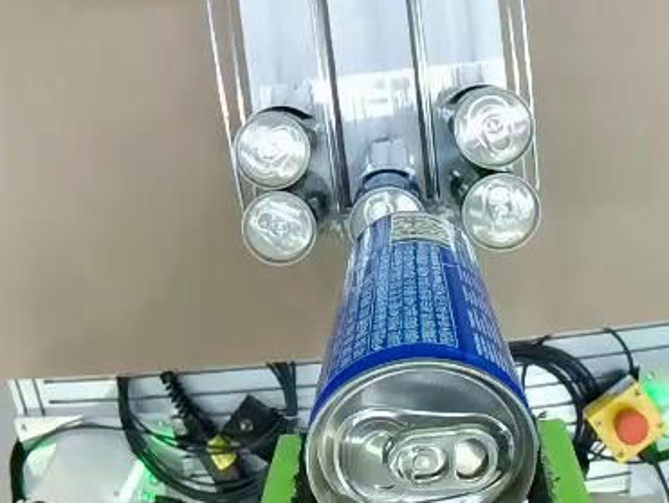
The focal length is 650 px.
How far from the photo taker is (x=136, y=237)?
59.3cm

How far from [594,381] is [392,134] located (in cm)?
42.2

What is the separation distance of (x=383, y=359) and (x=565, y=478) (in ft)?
0.150

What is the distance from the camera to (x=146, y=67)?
0.552m

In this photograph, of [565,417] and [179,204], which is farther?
[565,417]

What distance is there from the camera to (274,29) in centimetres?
52.9

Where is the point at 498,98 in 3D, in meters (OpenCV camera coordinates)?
(0.103, -0.099, 0.398)

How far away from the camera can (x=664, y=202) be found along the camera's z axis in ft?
1.765

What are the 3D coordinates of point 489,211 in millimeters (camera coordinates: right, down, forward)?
(100, -27, 415)

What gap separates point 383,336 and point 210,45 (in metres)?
0.459

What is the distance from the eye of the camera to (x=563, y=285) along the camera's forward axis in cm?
56.8

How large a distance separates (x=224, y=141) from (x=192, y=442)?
0.414m

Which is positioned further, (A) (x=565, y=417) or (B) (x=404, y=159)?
(A) (x=565, y=417)

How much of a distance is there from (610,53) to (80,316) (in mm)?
556

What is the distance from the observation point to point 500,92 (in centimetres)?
39.8

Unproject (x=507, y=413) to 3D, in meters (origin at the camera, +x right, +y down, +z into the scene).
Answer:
(0.036, 0.034, 0.130)

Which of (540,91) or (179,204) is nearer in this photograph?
(540,91)

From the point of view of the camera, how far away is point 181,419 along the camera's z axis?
2.589 ft

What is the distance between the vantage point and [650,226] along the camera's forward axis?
54.5cm

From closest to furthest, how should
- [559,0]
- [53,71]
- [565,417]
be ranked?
[559,0] < [53,71] < [565,417]

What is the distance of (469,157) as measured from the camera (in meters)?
0.407

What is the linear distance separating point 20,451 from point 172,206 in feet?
1.684

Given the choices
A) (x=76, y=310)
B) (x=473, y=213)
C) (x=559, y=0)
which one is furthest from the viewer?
(x=76, y=310)
